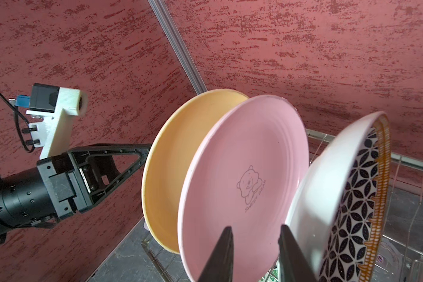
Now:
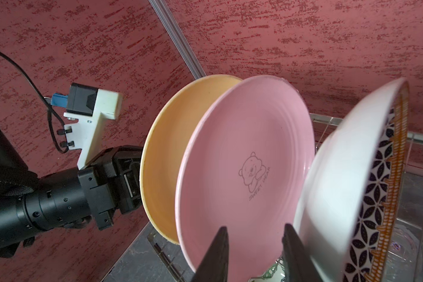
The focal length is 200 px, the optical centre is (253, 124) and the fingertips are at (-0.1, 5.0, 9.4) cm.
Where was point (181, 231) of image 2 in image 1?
[183, 242]
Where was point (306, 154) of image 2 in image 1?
[300, 170]
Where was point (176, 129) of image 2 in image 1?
[179, 139]
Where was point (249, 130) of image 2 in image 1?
[249, 143]
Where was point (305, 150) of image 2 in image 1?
[299, 166]
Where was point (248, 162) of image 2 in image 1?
[246, 175]
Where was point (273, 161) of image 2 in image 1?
[269, 174]
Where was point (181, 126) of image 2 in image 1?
[184, 136]
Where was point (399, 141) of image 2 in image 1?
[384, 162]
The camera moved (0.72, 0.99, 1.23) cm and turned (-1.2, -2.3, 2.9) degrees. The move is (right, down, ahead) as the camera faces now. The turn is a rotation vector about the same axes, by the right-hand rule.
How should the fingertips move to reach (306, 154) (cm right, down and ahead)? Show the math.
Match in image 1: (300, 170)
Lens distortion: small
Corrected for the turn = (300, 170) rotated by (1.2, 2.3, -2.9) degrees = (311, 163)
Disparity in y = 163 - 154 = 9 px, too small to triangulate
Estimated depth: about 27.0 cm
Right of the camera: about 7.2 cm
Down from the camera: about 3.9 cm
Offset = (right, down, depth) - fingertips = (7.2, 3.9, 27.0) - (-0.1, 5.0, 9.4) = (7.3, -1.1, 17.6) cm
Between the fingers? no
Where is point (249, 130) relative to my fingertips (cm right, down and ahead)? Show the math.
Match in image 1: (249, 143)
Lens distortion: small, but non-square pixels can throw off triangulation
Estimated depth: about 20.3 cm
Right of the camera = (x - centre x) * depth / focal length = (249 - 253) * 20.3 / 200 = -0.4 cm
Down from the camera = (y - centre y) * depth / focal length = (130 - 124) * 20.3 / 200 = 0.6 cm
Offset = (right, down, depth) - fingertips = (-0.4, 0.6, 20.3) - (-0.1, 5.0, 9.4) = (-0.3, -4.4, 10.9) cm
Between the fingers? no
